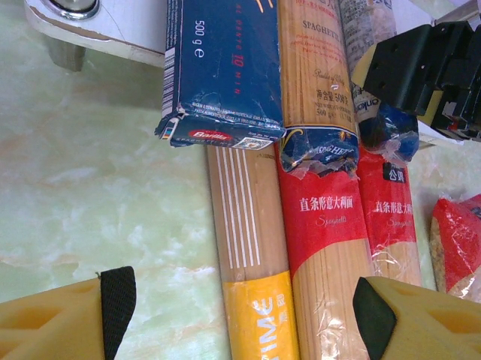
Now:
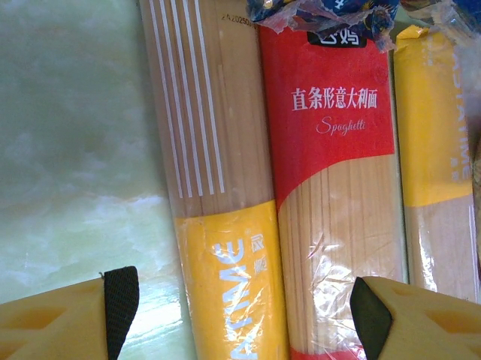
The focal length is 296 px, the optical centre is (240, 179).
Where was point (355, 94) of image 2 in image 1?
[338, 199]
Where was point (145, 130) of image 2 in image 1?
[206, 223]
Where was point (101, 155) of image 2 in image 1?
[179, 239]
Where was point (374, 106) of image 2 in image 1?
[351, 206]
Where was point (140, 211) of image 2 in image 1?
[201, 278]
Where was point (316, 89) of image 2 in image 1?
[314, 198]
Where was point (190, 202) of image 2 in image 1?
[238, 271]
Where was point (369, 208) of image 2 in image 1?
[353, 276]
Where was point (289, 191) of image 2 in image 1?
[300, 264]
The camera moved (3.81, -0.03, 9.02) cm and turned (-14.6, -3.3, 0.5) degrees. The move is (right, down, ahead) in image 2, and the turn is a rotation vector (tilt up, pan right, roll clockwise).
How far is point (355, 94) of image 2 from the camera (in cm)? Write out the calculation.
Match in image 1: (338, 199)
Lens distortion: small
Corrected for the turn = (338, 199) rotated by (14.6, 3.3, -0.5) degrees = (359, 122)
Shift in y = 122 - 94 = 28 px
Pixels from centre = 122 - 179 = -57 px
Depth = (focal length * move down - pixels from centre * move ahead) / shift = (296 * (-0.03) - (-57) * 9.02) / 28 = (-8.88 - (-514.14)) / 28 = 505.26 / 28 = 18.0 cm
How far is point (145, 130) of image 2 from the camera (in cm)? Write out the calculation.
Match in image 1: (206, 223)
Lens distortion: small
Corrected for the turn = (206, 223) rotated by (14.6, 3.3, -0.5) degrees = (223, 147)
Shift in x = 223 - 145 = 78 px
Pixels from centre = 223 - 240 = -17 px
Depth = (focal length * move right - pixels from centre * move ahead) / shift = (296 * 3.81 - (-17) * 9.02) / 78 = (1127.76 - (-153.34)) / 78 = 1281.1 / 78 = 16.4 cm
